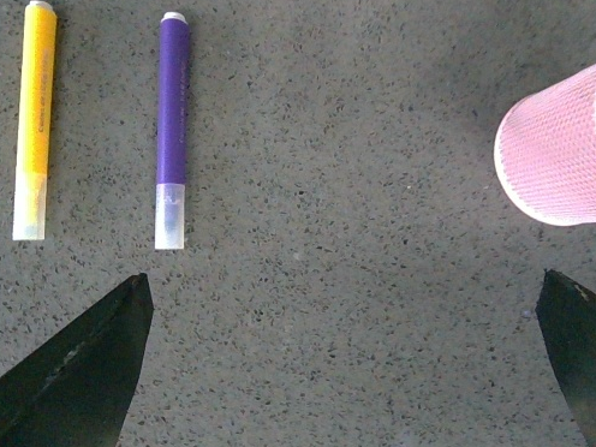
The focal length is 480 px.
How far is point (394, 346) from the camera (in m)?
0.26
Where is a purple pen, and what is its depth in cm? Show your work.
Location: (176, 33)
Edge pixels: (168, 249), (175, 13)
Apparent size = sqrt((175 - 168)^2 + (249 - 13)^2) = 236 px
Actual size ≈ 13.2 cm
Distance = focal length * actual size / apparent size = 480 * 13.2 / 236 = 26.8 cm
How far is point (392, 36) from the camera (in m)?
0.29
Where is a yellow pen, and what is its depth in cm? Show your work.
Location: (39, 15)
Edge pixels: (27, 239), (42, 1)
Apparent size = sqrt((42 - 27)^2 + (239 - 1)^2) = 238 px
Actual size ≈ 13.0 cm
Distance = focal length * actual size / apparent size = 480 * 13.0 / 238 = 26.2 cm
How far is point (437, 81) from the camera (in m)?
0.28
